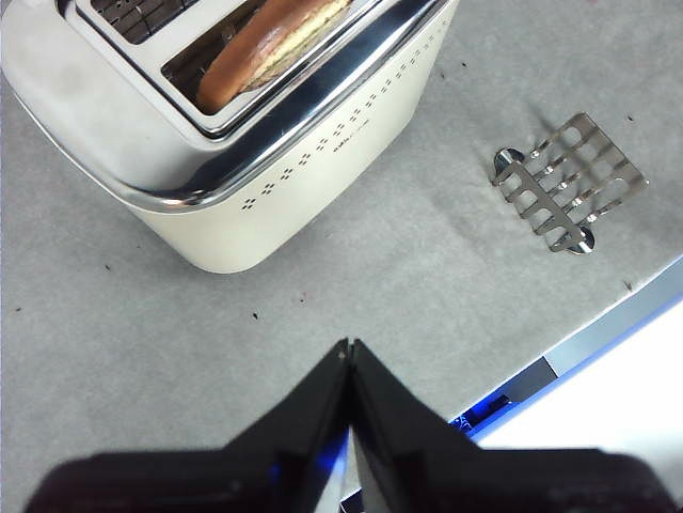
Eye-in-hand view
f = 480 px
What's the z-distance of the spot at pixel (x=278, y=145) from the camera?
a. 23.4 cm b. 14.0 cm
a. 23.4 cm
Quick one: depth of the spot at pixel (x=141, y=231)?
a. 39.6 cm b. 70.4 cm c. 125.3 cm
a. 39.6 cm
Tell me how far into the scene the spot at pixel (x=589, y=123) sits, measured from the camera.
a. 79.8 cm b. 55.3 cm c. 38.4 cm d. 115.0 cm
c. 38.4 cm
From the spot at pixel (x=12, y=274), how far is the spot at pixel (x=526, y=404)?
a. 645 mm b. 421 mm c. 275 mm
b. 421 mm
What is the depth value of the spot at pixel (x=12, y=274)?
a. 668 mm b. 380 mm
b. 380 mm
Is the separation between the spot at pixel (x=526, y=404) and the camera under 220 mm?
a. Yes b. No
b. No
